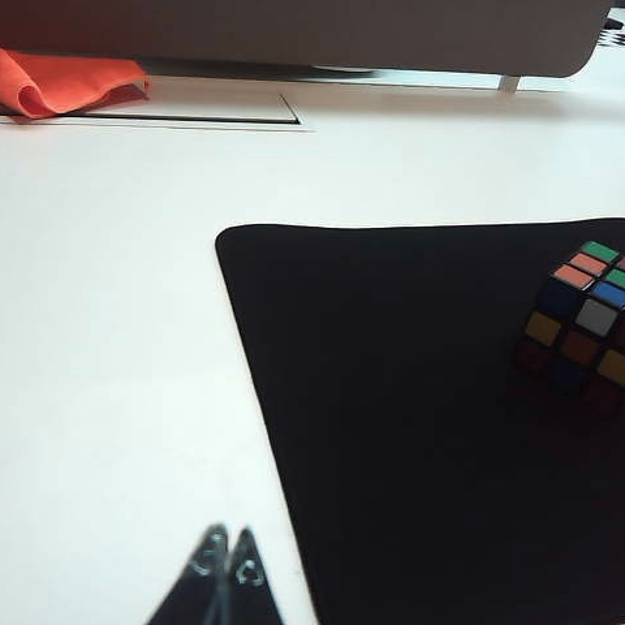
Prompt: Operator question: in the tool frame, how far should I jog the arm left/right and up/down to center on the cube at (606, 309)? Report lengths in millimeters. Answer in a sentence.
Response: Aligning the claw with the cube at (606, 309) in the gripper's own frame takes 157 millimeters right and 54 millimeters down.

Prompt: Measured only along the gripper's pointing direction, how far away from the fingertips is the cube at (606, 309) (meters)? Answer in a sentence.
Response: Moving straight along its axis, the tool tip reaches the level of the cube at (606, 309) after 0.183 meters.

